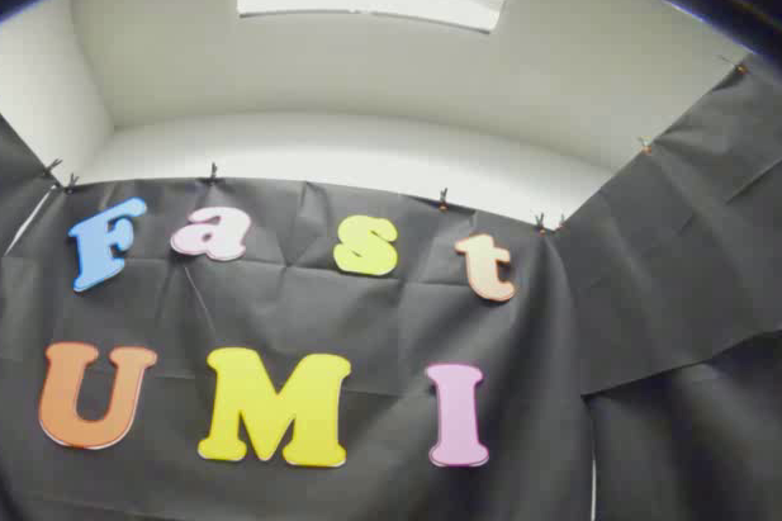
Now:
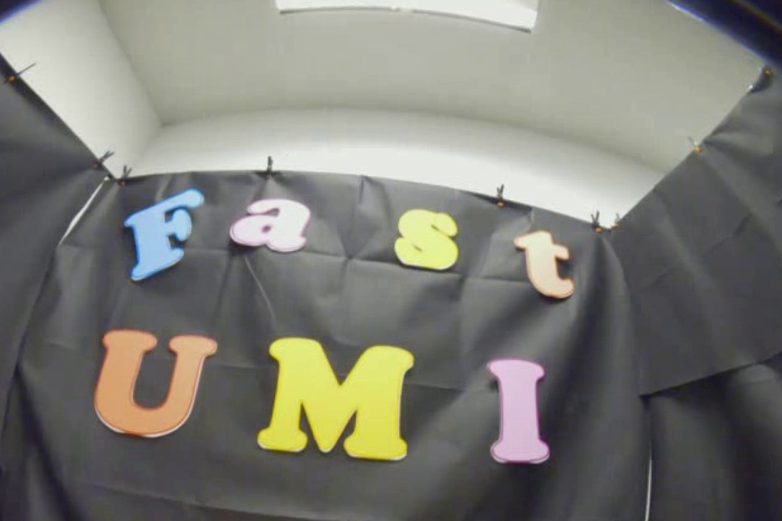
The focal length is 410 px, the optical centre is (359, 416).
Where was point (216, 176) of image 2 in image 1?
[160, 184]
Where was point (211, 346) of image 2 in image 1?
[150, 357]
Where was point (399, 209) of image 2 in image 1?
[340, 215]
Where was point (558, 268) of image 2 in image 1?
[498, 271]
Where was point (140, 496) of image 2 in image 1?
[86, 507]
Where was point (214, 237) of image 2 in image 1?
[156, 247]
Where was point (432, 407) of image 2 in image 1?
[370, 413]
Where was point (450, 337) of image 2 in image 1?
[388, 343]
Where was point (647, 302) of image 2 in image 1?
[589, 303]
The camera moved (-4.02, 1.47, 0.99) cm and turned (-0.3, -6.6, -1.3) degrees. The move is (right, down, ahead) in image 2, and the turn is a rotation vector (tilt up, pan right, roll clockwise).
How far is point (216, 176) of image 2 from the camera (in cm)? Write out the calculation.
In image 1: (160, 184)
Lens distortion: too large to triangulate
Depth by eye: about 109.9 cm
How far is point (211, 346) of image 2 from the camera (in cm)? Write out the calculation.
In image 1: (150, 357)
Lens distortion: too large to triangulate
Depth by eye: about 97.6 cm
